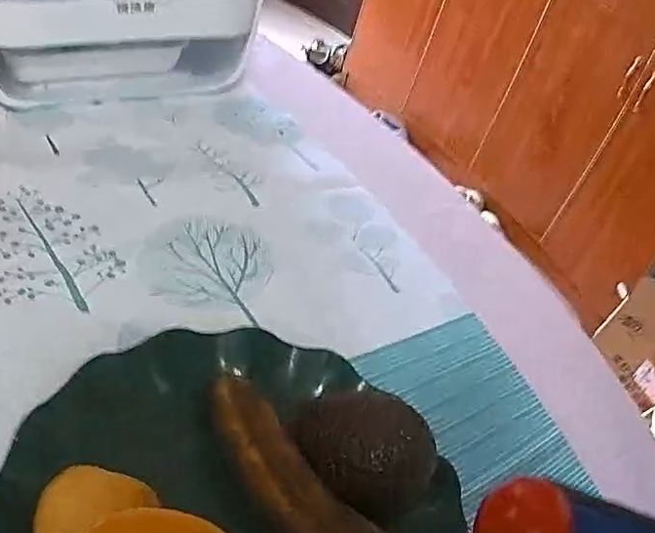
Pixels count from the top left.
point (119, 277) distance from viewpoint ... 0.37 m
the tomato seen at (524, 520) depth from viewpoint ... 0.13 m
more distant of the brown banana seen at (300, 501) / the dark green leaf-shaped plate seen at (154, 372) ... the dark green leaf-shaped plate
